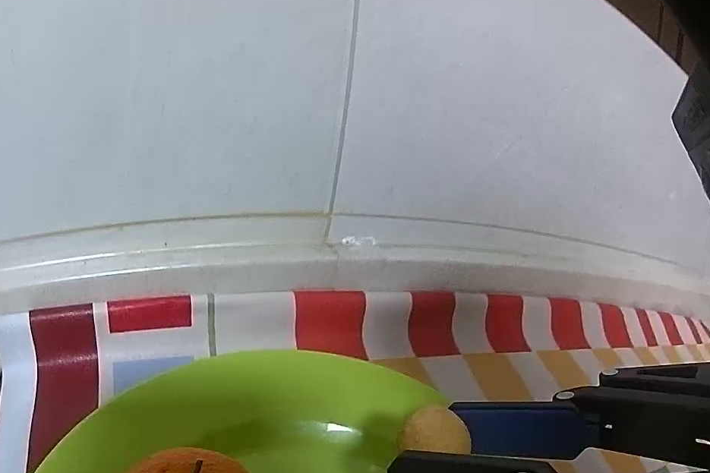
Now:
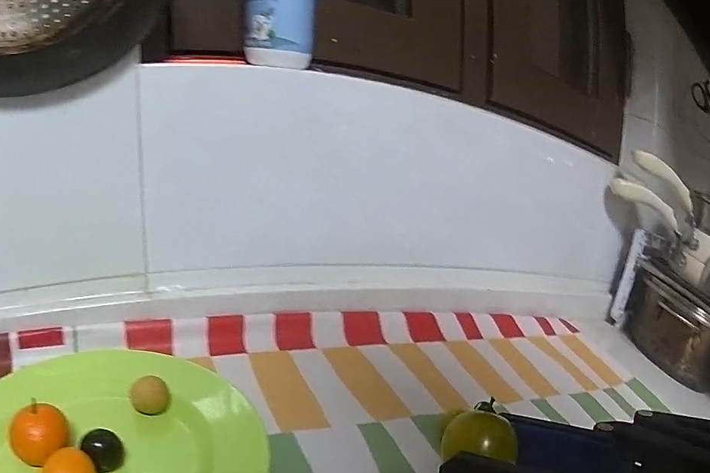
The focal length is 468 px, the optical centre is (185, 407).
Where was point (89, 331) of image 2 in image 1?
[236, 305]
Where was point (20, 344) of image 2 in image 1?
[112, 324]
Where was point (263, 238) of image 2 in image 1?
[488, 186]
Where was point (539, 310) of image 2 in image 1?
[686, 310]
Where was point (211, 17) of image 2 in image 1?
out of view
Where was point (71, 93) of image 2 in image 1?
out of view
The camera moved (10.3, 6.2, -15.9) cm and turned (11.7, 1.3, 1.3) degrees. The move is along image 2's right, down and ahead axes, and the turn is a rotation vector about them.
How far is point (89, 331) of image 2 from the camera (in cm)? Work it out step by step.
In image 1: (236, 305)
Lens distortion: small
Without the rotation = (236, 305) rotated by (-11.7, -1.3, -1.3) degrees = (223, 401)
Disparity in x = 223 - 89 = 134 px
Pixels from centre = 223 - 185 = 38 px
Depth = (focal length * move right - pixels from centre * move ahead) / disparity = (468 * 10.3 - 38 * (-15.9)) / 134 = (4820.4 - (-604.2)) / 134 = 5424.6 / 134 = 40.5 cm
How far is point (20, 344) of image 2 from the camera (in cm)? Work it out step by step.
In image 1: (112, 324)
Lens distortion: too large to triangulate
Depth: about 39.0 cm
